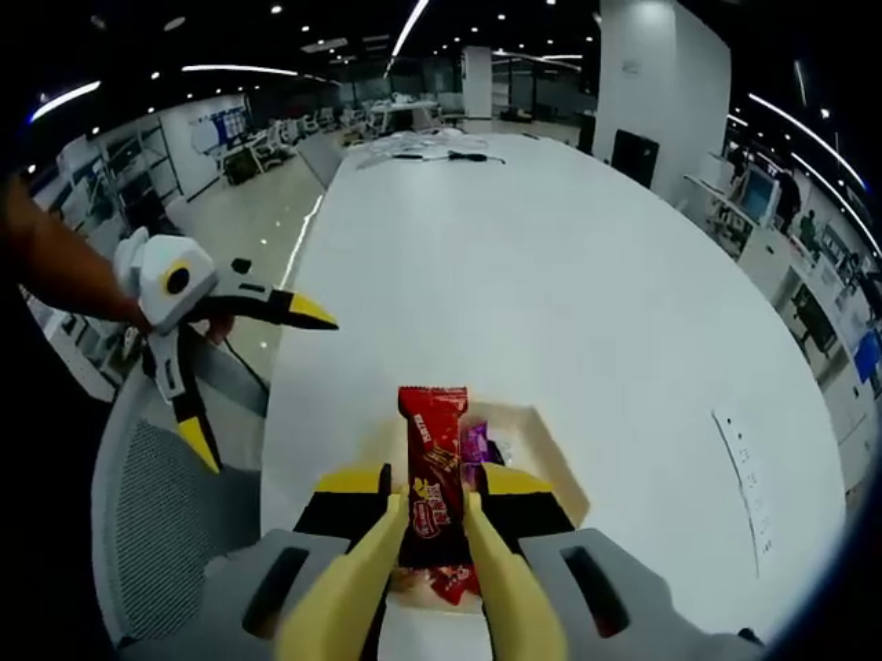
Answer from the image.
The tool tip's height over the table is 15 centimeters.
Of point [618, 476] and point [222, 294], point [618, 476] is lower.
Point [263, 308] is 13 centimeters above the table.
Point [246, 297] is 14 centimeters above the table.
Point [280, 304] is 13 centimeters above the table.
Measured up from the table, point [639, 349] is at 0 centimeters.
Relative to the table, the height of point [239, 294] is 15 centimeters.
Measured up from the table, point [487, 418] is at 2 centimeters.
